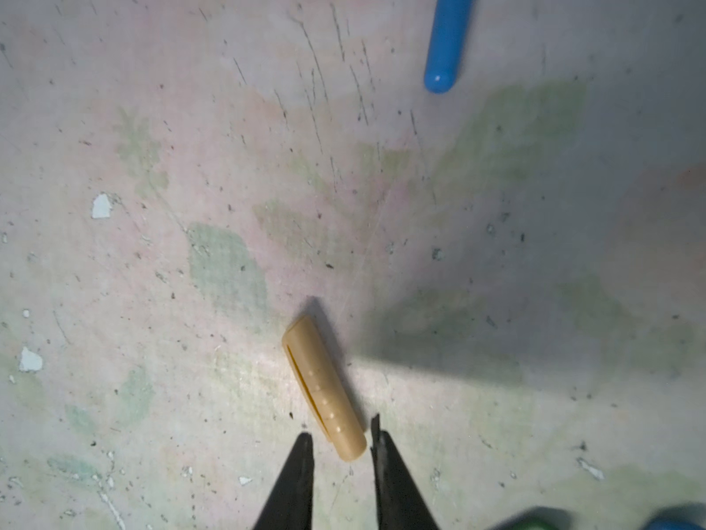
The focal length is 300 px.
<question>Looking at this photo, what's the depth of the gold-brown pen cap seen at (321, 389)?</question>
<answer>Roughly 12.1 cm.</answer>
<question>Depth of pixel (204, 214) from the viewer?</question>
<answer>Roughly 12.4 cm.</answer>
<question>I need to know if pixel (464, 296) is closer than 25 cm to the camera. Write 1 for yes and 0 for no.</question>
<answer>1</answer>
<question>Tell me how far into the scene pixel (255, 289) sits, measured from the camera.</question>
<answer>Roughly 12.6 cm.</answer>
<question>What depth would a depth sensor at the camera report for pixel (430, 361)?</question>
<answer>Roughly 12.0 cm.</answer>
